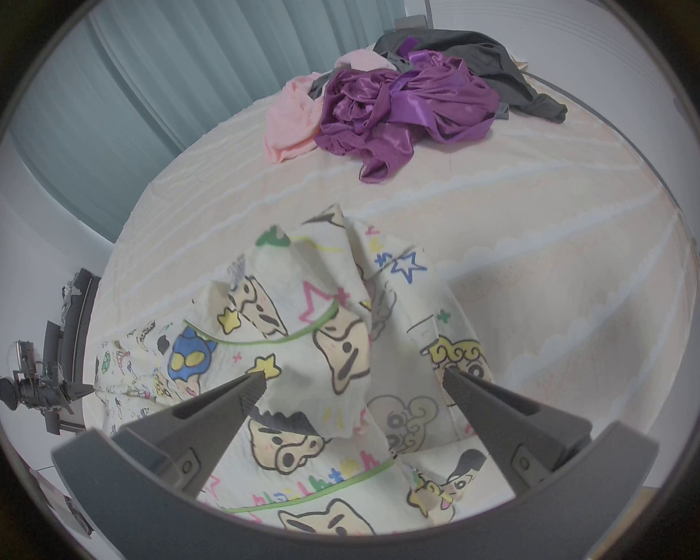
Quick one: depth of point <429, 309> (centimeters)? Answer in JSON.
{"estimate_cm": 11.4}

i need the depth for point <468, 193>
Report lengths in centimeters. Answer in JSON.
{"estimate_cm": 14.1}

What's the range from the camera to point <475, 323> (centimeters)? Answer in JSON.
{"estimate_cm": 10.3}

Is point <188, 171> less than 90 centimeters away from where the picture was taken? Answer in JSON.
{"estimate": true}

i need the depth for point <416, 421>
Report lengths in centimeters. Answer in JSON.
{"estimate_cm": 9.0}

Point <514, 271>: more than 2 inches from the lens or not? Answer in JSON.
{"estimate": true}

